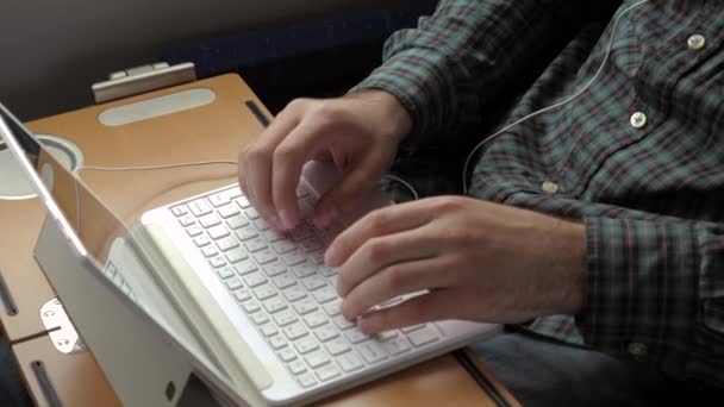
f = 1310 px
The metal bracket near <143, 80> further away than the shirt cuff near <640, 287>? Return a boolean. True
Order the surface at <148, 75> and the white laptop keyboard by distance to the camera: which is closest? The white laptop keyboard is the nearer one.
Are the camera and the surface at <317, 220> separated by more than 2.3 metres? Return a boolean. False
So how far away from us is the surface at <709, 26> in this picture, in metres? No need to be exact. About 1.07 metres from the camera.
